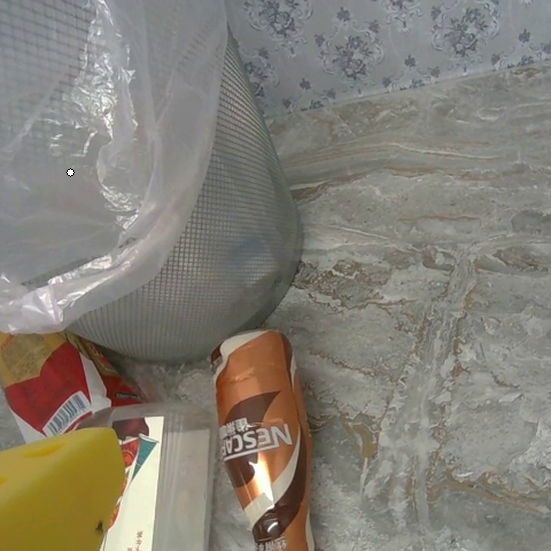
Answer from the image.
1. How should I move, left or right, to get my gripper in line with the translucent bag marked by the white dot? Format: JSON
{"value": "left"}
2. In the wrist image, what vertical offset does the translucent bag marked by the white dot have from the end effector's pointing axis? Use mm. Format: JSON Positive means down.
{"down_mm": -36}
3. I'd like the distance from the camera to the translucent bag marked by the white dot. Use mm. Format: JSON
{"value_mm": 165}
